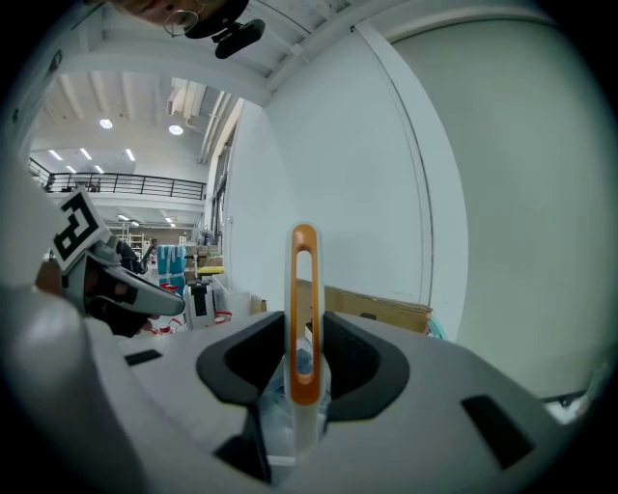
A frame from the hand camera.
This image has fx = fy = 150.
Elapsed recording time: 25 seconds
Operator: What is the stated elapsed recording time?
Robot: The stated elapsed recording time is 25 seconds.
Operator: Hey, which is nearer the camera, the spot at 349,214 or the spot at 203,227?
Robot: The spot at 349,214 is closest.
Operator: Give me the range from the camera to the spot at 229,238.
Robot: Maybe 1.72 m.
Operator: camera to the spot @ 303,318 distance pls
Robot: 0.67 m from the camera.
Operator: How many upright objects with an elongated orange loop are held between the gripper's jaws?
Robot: One
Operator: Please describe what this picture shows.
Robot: A fisheye view shows a gripper holding an upright white and orange object in front of a pale wall, with a large indoor workspace and an upper level in the background.
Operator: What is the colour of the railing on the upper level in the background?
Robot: Black
